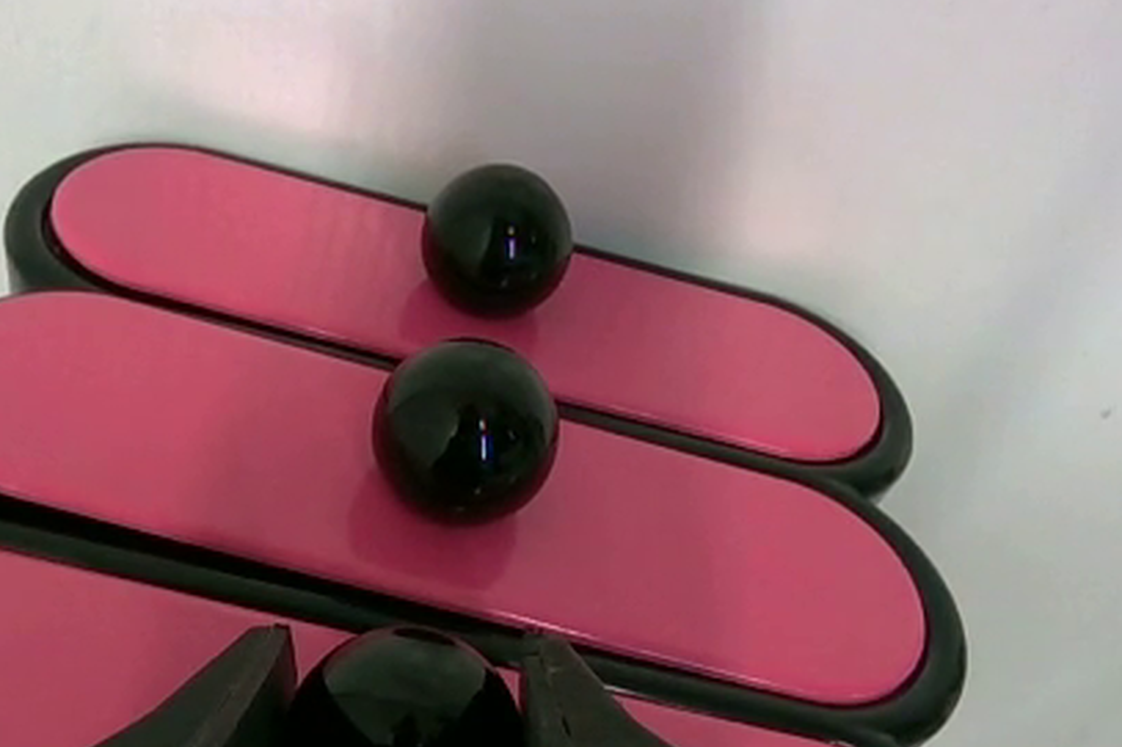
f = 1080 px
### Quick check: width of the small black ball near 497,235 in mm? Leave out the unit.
29

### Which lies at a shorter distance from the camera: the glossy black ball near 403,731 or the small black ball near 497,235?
glossy black ball

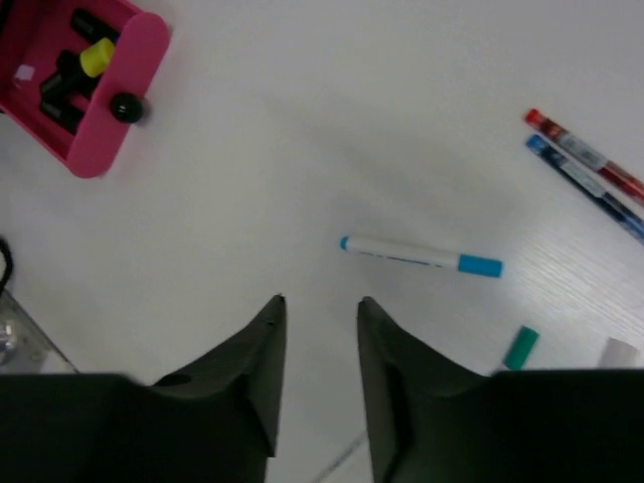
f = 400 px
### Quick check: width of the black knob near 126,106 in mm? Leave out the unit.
30

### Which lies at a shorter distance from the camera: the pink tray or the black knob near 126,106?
black knob

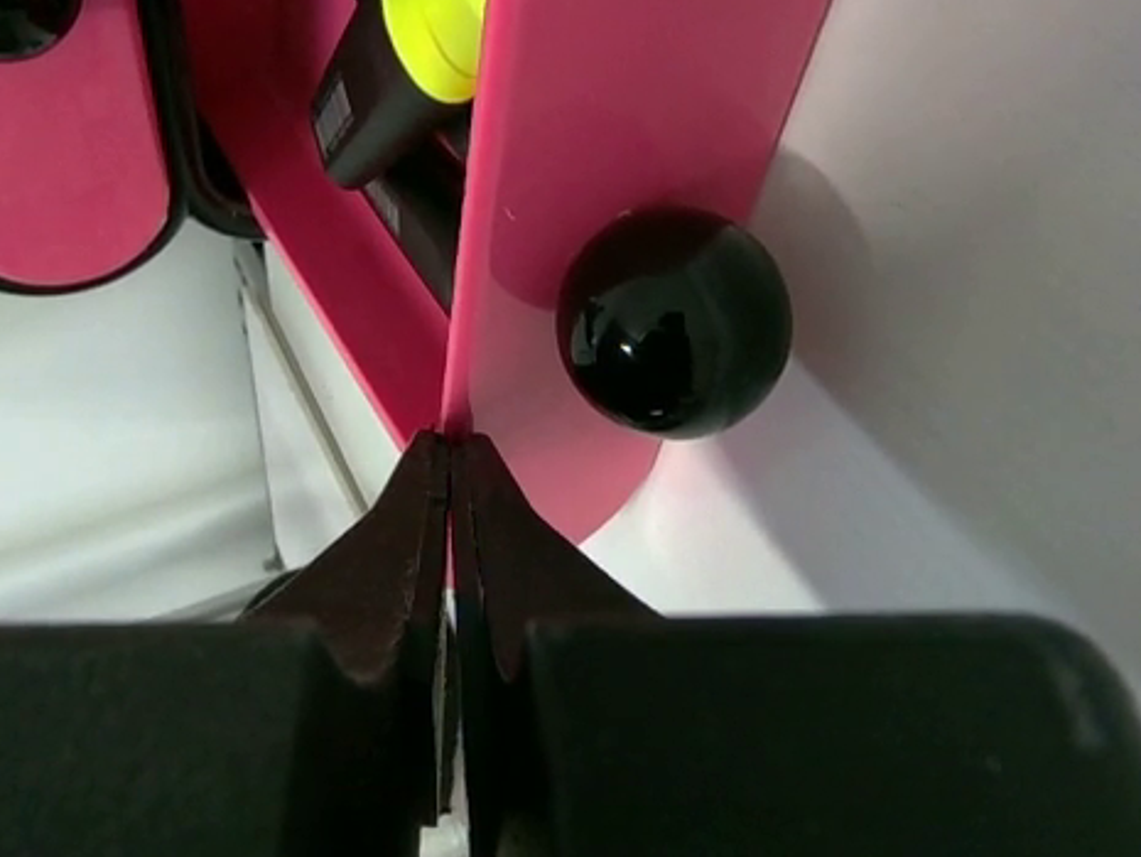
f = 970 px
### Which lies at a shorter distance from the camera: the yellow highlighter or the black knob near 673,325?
black knob

